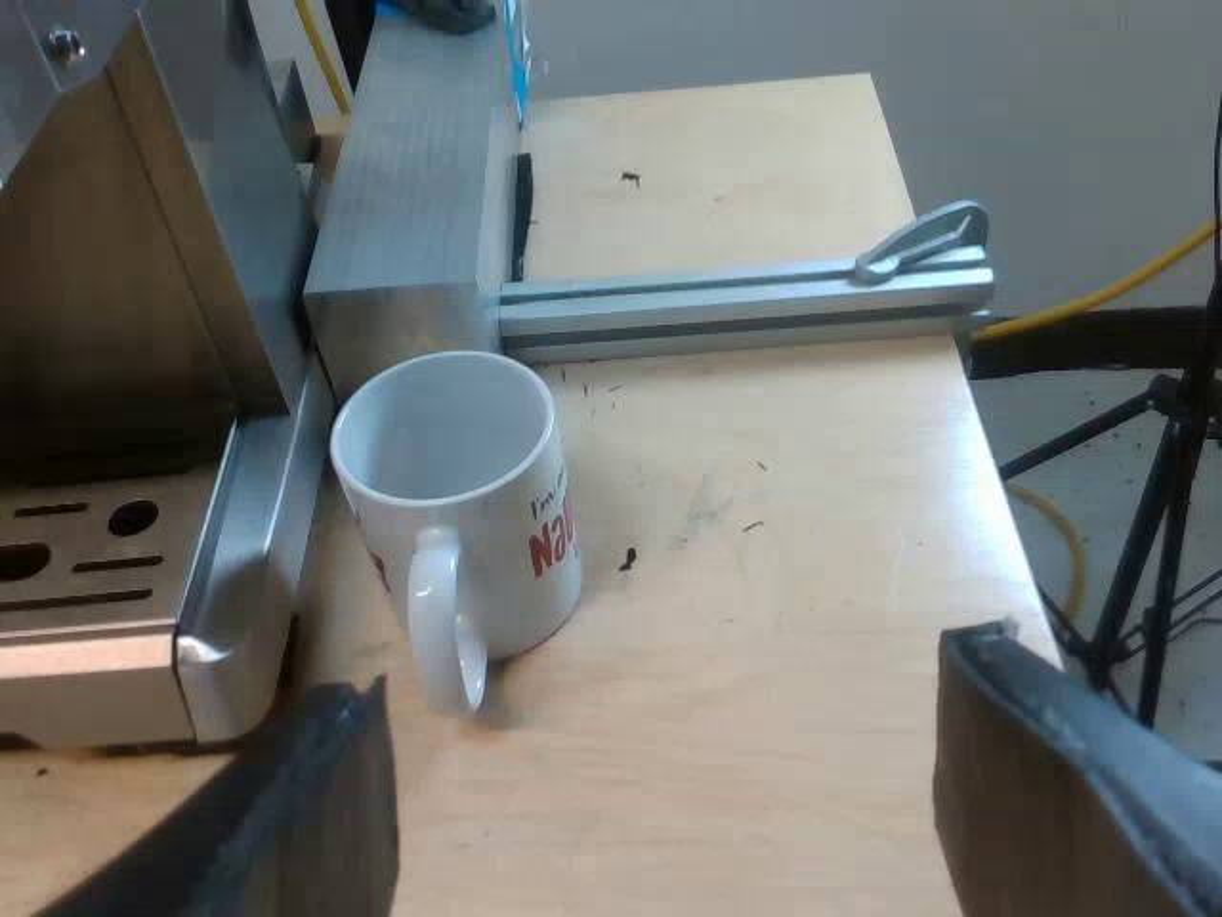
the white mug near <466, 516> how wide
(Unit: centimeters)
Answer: roughly 7.5 cm
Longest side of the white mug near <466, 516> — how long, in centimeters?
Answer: roughly 12.0 cm
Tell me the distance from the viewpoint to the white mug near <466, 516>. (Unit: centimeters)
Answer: roughly 40.1 cm
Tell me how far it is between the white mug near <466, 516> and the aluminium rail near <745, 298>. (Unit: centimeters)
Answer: roughly 21.9 cm
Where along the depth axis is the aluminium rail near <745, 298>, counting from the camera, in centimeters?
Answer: roughly 56.1 cm
